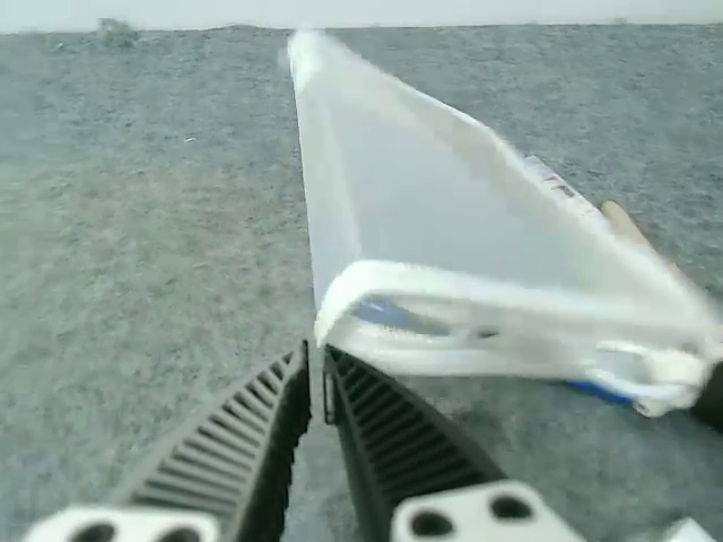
**Question:** Is the point at (156, 384) more in the foreground than the point at (516, 120)? Return a boolean.
**Answer:** True

**Question:** What depth would a depth sensor at the camera report for the point at (228, 299)? A rough figure will do. Answer in a sentence.
**Answer:** The distance between the camera and the point at (228, 299) comes out to 11 inches.

**Question:** From the point at (156, 384), how far is the point at (208, 140)? A rough figure will do. Answer in a sentence.
**Answer:** From the point at (156, 384) to the point at (208, 140) it is 7 inches.

**Question:** Please tell me the depth of the point at (686, 157) as seen from the camera. A rough figure will do. Answer in a sentence.
**Answer:** The point at (686, 157) appears at a camera distance of 13 inches.

**Question:** How much more distant from the viewpoint is the point at (537, 44) than the point at (514, 329)? A rough figure will do. Answer in a sentence.
**Answer:** The point at (537, 44) is farther from the camera than the point at (514, 329) by 9 inches.

**Question:** What distance is the point at (208, 140) from the camera at? A rough figure will do. Answer in a sentence.
**Answer:** The photo places the point at (208, 140) at a depth of 14 inches.

**Question:** how far the point at (514, 329) from the point at (516, 120)
A rough figure will do. Answer in a sentence.
**Answer:** The distance of the point at (514, 329) from the point at (516, 120) is about 9 inches.

